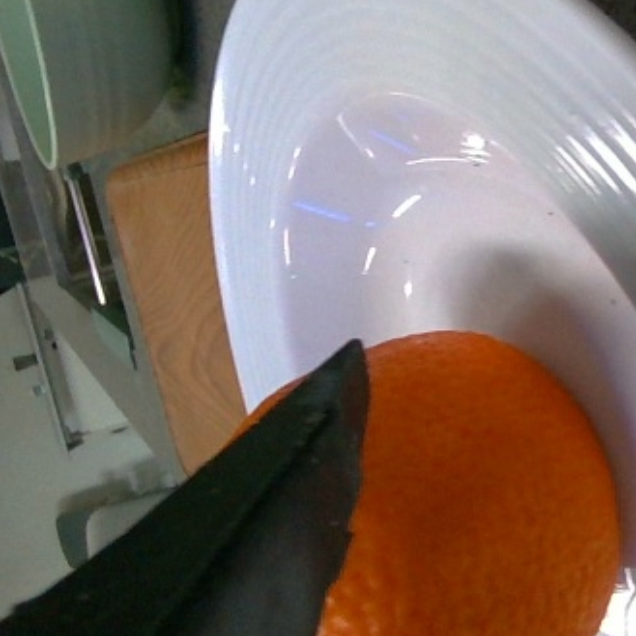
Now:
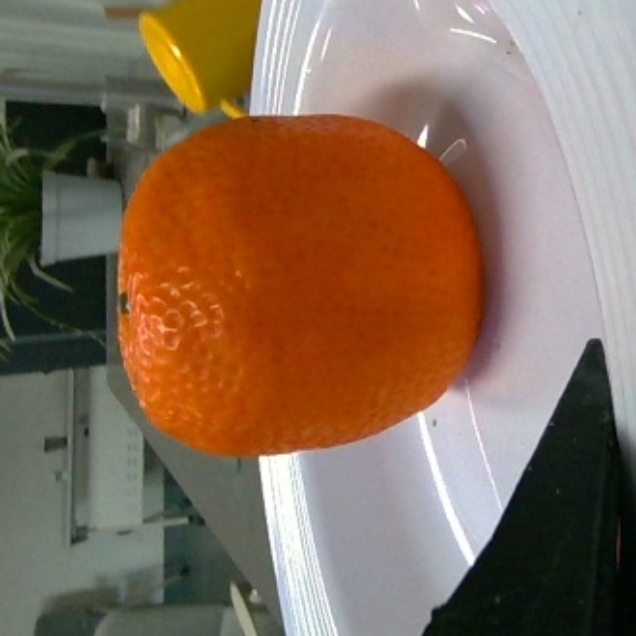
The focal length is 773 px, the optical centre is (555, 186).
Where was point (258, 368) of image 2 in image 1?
out of view
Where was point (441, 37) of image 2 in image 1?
moved
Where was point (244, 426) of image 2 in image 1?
out of view
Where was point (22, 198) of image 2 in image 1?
out of view
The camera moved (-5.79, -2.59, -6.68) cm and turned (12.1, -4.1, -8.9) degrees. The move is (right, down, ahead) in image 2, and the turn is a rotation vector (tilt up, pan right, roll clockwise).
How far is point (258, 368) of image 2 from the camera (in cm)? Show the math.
Match in image 1: out of view, so can't triangulate
Depth by eye ~ 13.2 cm
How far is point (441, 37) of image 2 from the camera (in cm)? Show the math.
Match in image 1: it moved, so can't triangulate
Depth by eye ~ 16.1 cm
